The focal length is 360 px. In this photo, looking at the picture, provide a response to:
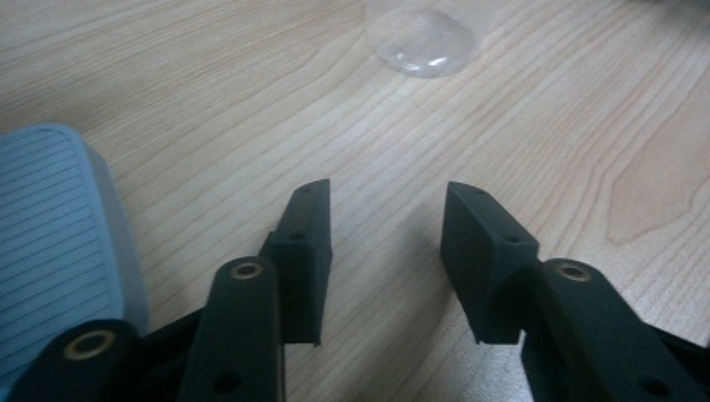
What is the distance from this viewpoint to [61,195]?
0.10 metres

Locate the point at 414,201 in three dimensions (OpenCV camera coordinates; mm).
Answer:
(20, 0, 120)

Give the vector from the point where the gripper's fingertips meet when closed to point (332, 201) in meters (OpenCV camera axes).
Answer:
(-0.017, -0.002, 0.008)

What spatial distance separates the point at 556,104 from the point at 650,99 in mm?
39

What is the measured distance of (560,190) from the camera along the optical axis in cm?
12.3

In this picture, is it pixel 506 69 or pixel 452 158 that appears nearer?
pixel 452 158

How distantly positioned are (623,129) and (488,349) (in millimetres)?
102

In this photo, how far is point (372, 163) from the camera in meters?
0.13

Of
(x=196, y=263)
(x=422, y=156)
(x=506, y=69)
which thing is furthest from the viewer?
(x=506, y=69)

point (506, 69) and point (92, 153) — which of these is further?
point (506, 69)

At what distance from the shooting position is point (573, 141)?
133 mm

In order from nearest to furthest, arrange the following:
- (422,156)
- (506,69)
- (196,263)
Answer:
(196,263) < (422,156) < (506,69)

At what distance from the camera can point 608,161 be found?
129 mm

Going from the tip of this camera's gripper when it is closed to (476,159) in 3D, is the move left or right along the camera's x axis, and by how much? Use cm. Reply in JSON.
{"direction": "right", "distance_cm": 3.3}

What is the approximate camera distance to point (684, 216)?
118 millimetres

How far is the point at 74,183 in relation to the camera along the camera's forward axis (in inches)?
4.19

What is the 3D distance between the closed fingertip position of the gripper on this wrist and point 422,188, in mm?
18

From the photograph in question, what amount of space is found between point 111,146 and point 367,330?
11.1 cm

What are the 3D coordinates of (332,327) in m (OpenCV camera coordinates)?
(-0.006, 0.035, 0.100)

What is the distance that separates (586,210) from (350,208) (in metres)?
0.08

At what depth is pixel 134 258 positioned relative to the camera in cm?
10.7

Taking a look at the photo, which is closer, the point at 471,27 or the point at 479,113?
the point at 479,113

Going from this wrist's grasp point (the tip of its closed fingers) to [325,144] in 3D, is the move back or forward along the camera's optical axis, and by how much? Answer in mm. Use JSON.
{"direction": "forward", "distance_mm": 20}

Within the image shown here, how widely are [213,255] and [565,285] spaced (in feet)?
0.30

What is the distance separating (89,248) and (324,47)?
115 mm

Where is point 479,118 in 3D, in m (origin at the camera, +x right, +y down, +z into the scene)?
(0.047, -0.032, 0.138)

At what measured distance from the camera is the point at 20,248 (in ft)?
0.31
